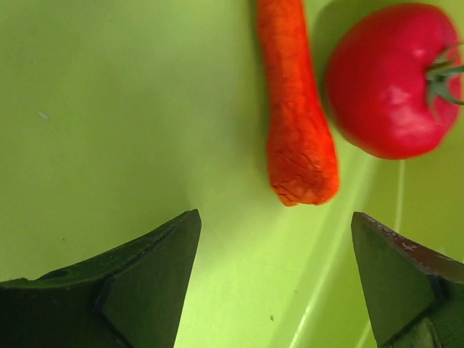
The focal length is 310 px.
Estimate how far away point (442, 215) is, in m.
0.195
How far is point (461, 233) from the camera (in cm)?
18.6
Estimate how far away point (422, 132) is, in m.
0.160
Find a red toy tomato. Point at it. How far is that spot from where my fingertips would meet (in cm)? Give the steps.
Where the fingertips would meet: at (273, 216), depth ≈ 14.9 cm
Red toy tomato: at (395, 69), depth ≈ 14.8 cm
Forward = object depth - fingertip depth = 14.8 - 14.9 = -0.1 cm
Right of the fingertips ≈ 5.8 cm
Down from the fingertips ≈ -7.0 cm
Total distance = √(forward² + right² + down²) = √((-0.1)² + 5.8² + (-7.0)²) = 9.1 cm
